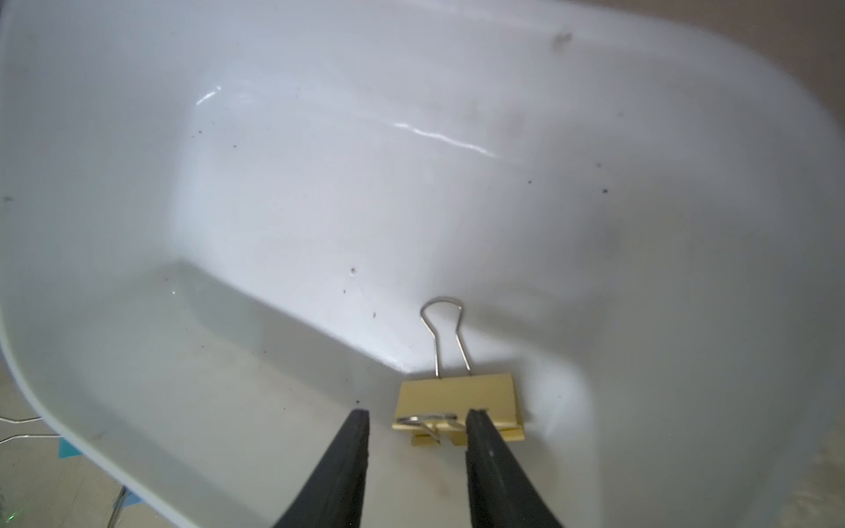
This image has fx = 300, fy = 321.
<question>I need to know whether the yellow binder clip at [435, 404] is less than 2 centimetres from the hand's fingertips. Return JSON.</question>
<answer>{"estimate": false}</answer>
